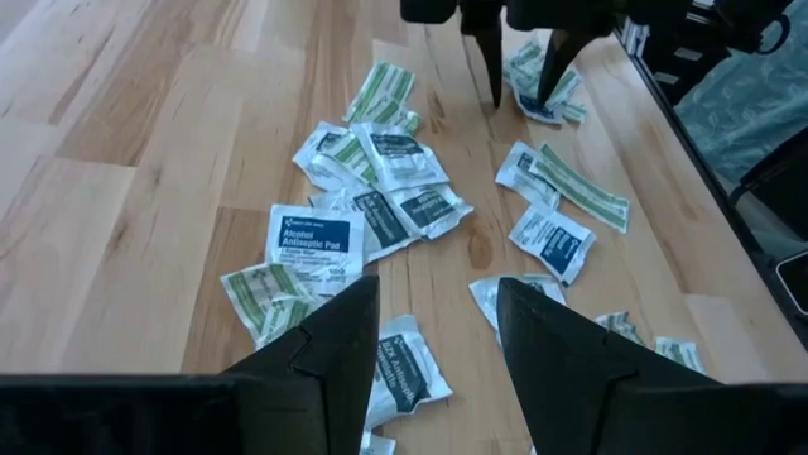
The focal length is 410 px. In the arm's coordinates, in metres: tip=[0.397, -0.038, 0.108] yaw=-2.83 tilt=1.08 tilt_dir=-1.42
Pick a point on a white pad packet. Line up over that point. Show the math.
White pad packet: at (316, 235)
Where the gripper would land: (366, 413)
Gap right in the image ≈ -0.036 m
Gap up in the image ≈ 0.086 m
Image right, in the arm's axes = (cos(yaw), sin(yaw)) = (cos(-2.83), sin(-2.83)) = (-0.952, -0.307)
Image up, in the arm's axes = (-sin(yaw), cos(yaw)) = (0.307, -0.952)
Move = gap right × image right + gap up × image up = -0.036 × (-0.952, -0.307) + 0.086 × (0.307, -0.952) = (0.061, -0.071) m
New position = tip + move = (0.397, -0.038) + (0.061, -0.071) = (0.458, -0.109) m
Distance to move = √(0.061² + (-0.071)²) = 0.094 m
Already lined up (within 0.02 m)? 0.094 ≥ 0.02, so no
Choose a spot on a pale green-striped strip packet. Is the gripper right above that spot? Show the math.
Pale green-striped strip packet: at (604, 206)
Where the gripper would land: (366, 413)
Gap right in the image ≈ 0.172 m
Gap up in the image ≈ 0.159 m
Image right, in the arm's axes = (cos(yaw), sin(yaw)) = (cos(-2.83), sin(-2.83)) = (-0.952, -0.307)
Image up, in the arm's axes = (-sin(yaw), cos(yaw)) = (0.307, -0.952)
Move = gap right × image right + gap up × image up = 0.172 × (-0.952, -0.307) + 0.159 × (0.307, -0.952) = (-0.115, -0.204) m
New position = tip + move = (0.397, -0.038) + (-0.115, -0.204) = (0.282, -0.242) m
Distance to move = √((-0.115)² + (-0.204)²) = 0.234 m
Lined up (within 0.02 m)? 0.234 ≥ 0.02, so no
